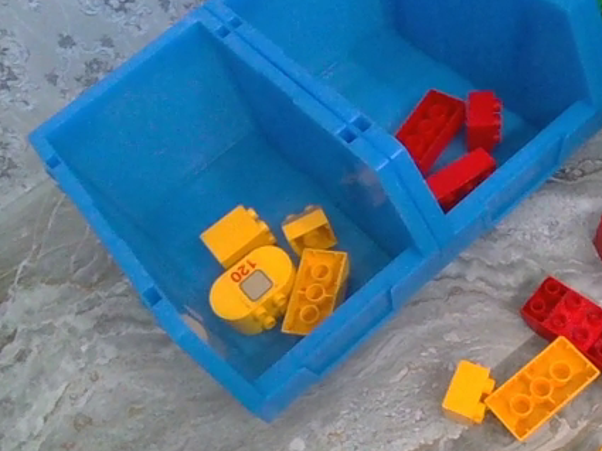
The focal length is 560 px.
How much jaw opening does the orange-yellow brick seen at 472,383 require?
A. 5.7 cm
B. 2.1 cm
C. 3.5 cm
B
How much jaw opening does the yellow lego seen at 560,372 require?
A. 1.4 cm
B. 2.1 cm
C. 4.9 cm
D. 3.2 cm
D
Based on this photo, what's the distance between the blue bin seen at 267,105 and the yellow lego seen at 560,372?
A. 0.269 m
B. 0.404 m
A
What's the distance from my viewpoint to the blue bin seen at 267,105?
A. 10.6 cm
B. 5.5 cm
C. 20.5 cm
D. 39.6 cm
D
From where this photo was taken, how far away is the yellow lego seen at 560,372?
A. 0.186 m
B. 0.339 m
B
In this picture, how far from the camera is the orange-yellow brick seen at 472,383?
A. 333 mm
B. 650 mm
A
